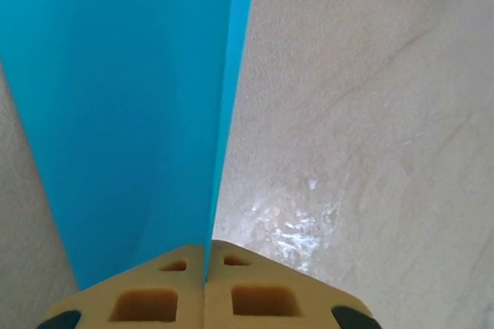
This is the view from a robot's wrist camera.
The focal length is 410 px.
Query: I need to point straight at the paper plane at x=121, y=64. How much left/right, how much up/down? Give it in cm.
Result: left: 2.3cm; up: 3.4cm
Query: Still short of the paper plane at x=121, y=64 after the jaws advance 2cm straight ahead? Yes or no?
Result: yes
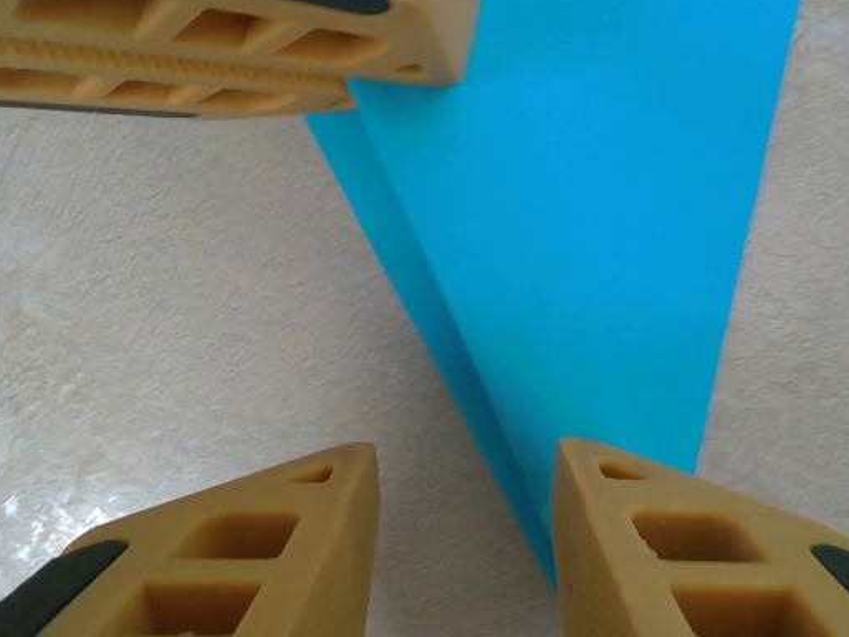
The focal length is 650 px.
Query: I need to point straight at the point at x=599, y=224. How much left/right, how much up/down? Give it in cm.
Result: right: 2.3cm; up: 2.4cm
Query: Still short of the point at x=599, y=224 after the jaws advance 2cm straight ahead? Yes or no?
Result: yes
